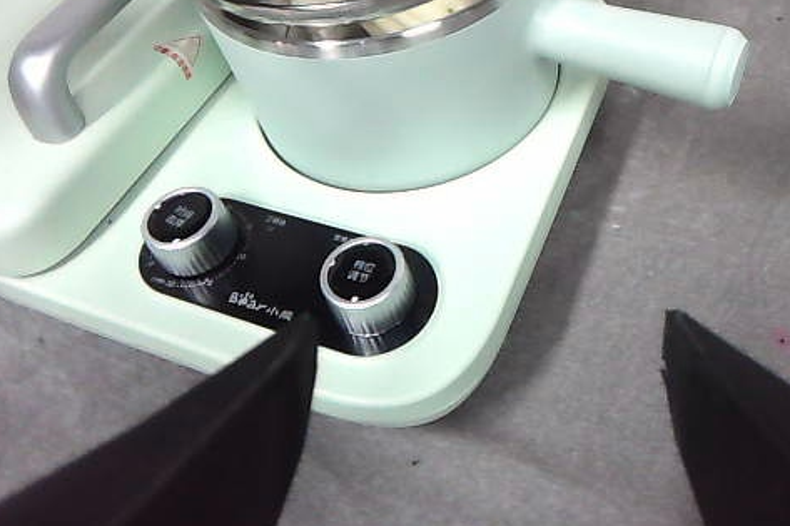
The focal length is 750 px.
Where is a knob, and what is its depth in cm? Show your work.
Position in the image: (189, 227)
Opposite edges: (164, 197), (215, 265)
Span in the image = sqrt((215 - 164)^2 + (265 - 197)^2) = 85 px
Real span ≈ 3.6 cm
Distance from the camera = focal length * real span / span in the image = 750 * 3.6 / 85 = 31.8 cm
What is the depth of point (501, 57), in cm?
30.3
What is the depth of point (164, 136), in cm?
36.1
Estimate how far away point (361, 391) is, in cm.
27.3
